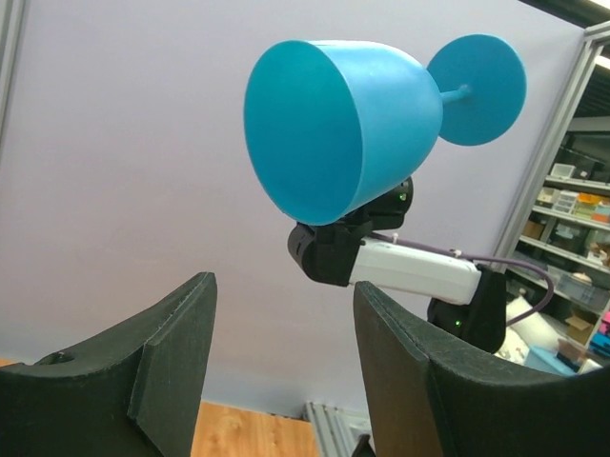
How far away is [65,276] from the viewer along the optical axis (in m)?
0.781

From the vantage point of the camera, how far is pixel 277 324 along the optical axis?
878 millimetres

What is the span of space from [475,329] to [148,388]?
52.7 cm

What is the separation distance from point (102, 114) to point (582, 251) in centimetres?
469.0

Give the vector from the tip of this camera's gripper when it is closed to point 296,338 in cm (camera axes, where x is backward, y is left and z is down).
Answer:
(-74.5, 1.1, 22.0)

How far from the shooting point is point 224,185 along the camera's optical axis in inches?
31.14

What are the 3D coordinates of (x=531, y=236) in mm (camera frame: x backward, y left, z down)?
(-4748, -2551, 92)

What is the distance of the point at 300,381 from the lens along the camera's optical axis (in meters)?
0.920

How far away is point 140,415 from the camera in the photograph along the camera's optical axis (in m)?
0.073

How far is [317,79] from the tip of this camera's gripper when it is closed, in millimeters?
84

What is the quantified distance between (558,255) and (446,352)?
5013mm

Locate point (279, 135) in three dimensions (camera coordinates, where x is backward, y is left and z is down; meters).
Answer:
(-0.186, 0.012, -0.042)

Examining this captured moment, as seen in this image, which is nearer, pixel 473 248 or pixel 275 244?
pixel 275 244

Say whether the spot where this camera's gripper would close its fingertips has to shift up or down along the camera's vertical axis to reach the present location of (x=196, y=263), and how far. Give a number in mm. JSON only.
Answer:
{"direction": "down", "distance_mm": 50}

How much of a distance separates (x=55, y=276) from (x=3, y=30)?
44.1cm

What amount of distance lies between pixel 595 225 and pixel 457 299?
14.566ft

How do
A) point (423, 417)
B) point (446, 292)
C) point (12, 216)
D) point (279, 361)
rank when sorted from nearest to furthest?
1. point (423, 417)
2. point (446, 292)
3. point (12, 216)
4. point (279, 361)

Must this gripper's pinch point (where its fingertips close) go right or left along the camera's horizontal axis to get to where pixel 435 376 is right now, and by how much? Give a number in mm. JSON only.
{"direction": "right", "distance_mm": 30}

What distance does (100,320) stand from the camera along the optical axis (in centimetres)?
81.3

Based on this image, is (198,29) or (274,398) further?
(274,398)

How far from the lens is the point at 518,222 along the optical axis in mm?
892

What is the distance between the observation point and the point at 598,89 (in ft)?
13.482

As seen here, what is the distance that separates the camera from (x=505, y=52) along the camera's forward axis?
26.5 cm

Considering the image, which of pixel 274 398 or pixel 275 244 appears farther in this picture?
pixel 274 398

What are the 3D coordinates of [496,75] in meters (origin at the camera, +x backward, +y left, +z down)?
(-0.272, -0.123, -0.099)

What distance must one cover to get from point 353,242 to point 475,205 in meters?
0.526

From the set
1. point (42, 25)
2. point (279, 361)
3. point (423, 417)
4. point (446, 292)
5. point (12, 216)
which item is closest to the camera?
point (423, 417)
